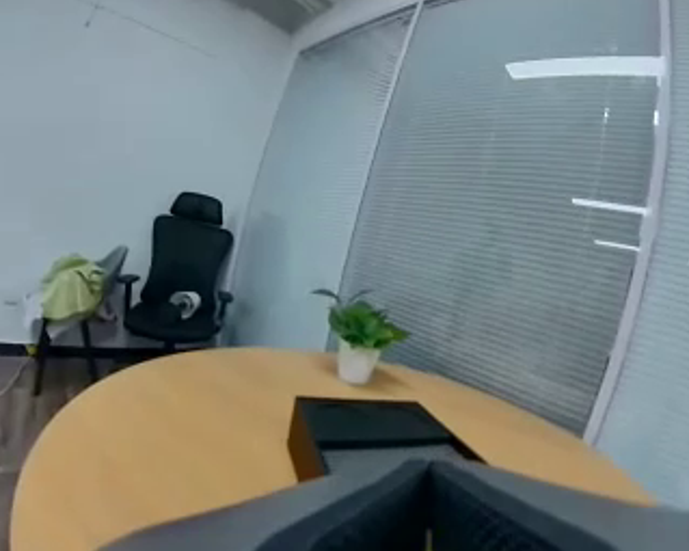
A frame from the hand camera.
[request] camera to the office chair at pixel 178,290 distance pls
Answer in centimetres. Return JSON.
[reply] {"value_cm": 210.7}
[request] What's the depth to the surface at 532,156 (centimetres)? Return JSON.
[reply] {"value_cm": 90.6}
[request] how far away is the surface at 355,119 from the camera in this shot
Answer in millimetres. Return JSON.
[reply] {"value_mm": 1581}
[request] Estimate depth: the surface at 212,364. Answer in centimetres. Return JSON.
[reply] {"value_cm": 71.0}
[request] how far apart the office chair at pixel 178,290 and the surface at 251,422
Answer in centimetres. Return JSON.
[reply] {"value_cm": 186.2}
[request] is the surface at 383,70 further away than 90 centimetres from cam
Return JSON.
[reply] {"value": true}
